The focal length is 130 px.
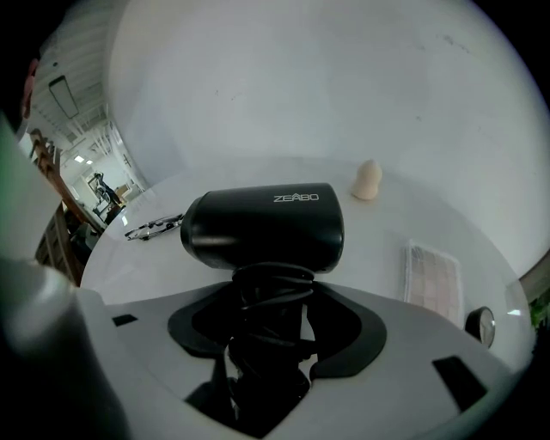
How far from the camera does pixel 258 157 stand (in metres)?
0.428

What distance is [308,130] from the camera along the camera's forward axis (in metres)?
0.332

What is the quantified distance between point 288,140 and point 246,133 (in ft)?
0.478

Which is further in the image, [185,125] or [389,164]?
[185,125]

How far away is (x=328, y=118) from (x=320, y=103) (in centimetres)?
4.7

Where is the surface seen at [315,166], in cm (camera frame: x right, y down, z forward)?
(11.7, -15.0, 34.8)

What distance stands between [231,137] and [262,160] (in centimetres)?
15.0

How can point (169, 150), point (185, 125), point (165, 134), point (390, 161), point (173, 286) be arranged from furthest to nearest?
point (169, 150)
point (165, 134)
point (185, 125)
point (390, 161)
point (173, 286)

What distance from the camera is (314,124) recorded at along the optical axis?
1.034 feet

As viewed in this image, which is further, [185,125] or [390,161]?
[185,125]

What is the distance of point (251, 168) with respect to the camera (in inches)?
14.43

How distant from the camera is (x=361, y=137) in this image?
11.72 inches

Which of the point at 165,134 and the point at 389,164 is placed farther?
the point at 165,134

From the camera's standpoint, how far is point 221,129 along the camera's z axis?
394mm

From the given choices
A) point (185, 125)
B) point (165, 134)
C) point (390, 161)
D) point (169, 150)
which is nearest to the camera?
point (390, 161)

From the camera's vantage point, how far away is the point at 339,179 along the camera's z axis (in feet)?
0.979

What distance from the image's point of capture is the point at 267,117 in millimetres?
333

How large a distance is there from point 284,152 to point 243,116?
178 mm

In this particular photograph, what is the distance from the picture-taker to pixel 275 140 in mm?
381

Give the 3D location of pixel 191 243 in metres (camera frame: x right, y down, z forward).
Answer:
(-0.066, 0.020, 0.092)

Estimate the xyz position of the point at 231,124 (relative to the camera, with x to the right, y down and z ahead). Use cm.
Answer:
(-14.8, -32.1, 37.3)

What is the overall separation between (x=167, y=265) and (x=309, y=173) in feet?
1.196

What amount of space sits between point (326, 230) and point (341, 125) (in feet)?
1.231
